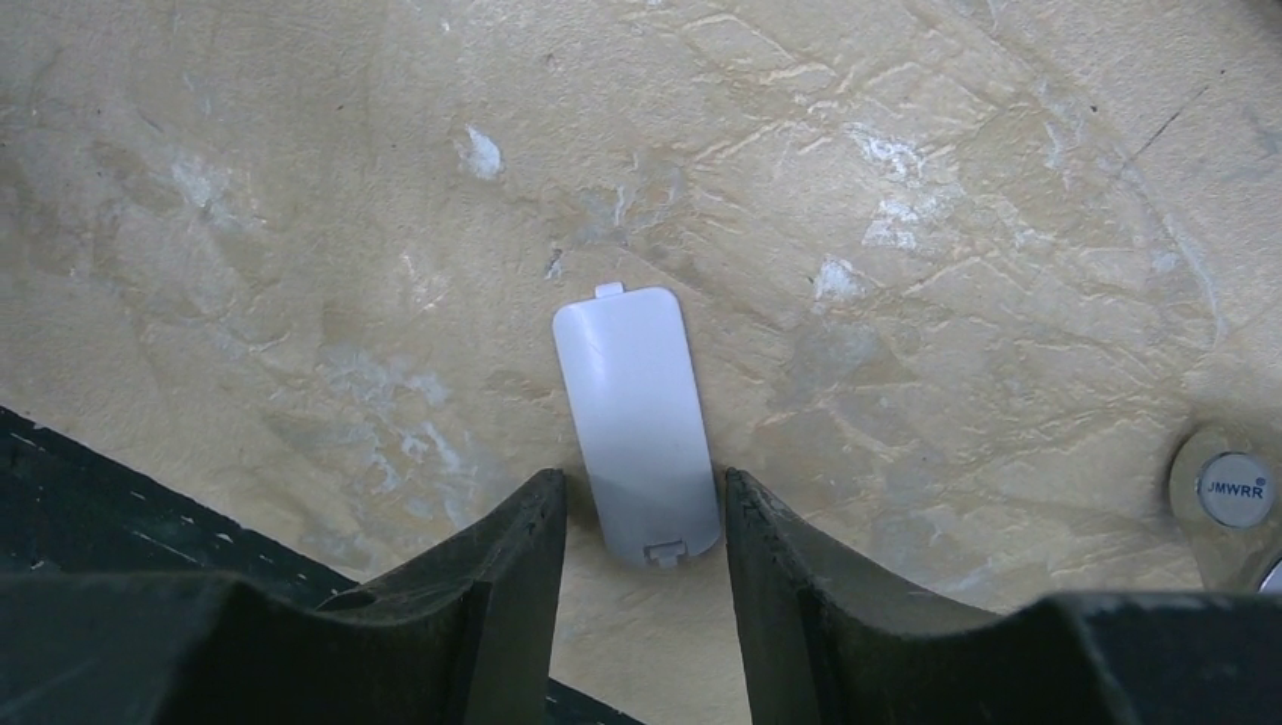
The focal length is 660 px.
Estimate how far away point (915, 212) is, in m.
0.133
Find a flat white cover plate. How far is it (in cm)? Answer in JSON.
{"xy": [628, 408], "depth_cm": 14.3}
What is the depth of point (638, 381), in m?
0.142
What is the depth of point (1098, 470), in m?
0.149
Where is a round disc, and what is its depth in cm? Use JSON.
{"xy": [1235, 488], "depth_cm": 13.1}
